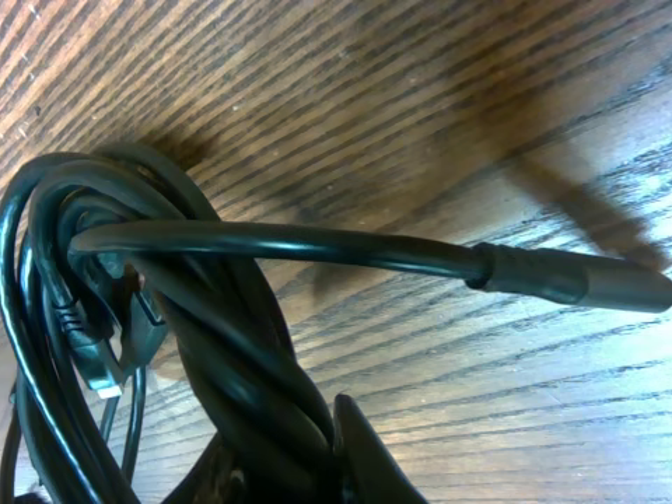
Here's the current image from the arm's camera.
Prompt: From where this photo was taken, how far away is the spot at pixel x=500, y=122 in metres? Leave out the unit.
Response: 0.079

Prompt: How far from the camera would you say the spot at pixel x=454, y=403 is in metres? Leave out the unit.
Response: 0.125

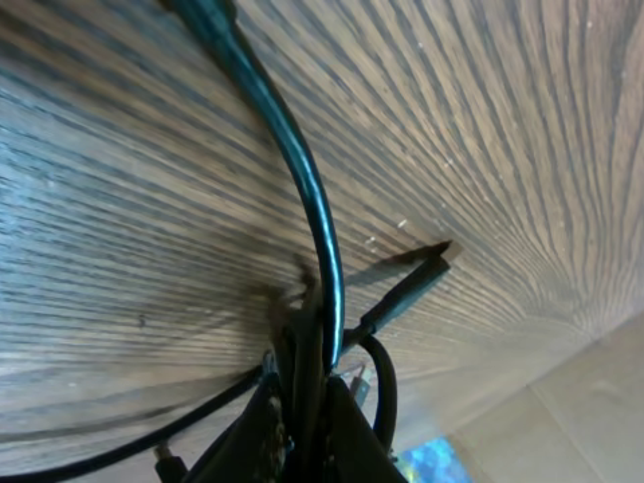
Prompt: From where this photo was taken, how far away is the spot at pixel x=242, y=31 in metres? Leave out the unit.
Response: 0.064

Prompt: How far from the camera would you say the spot at pixel x=227, y=122 is in metres? Leave out the unit.
Response: 0.075

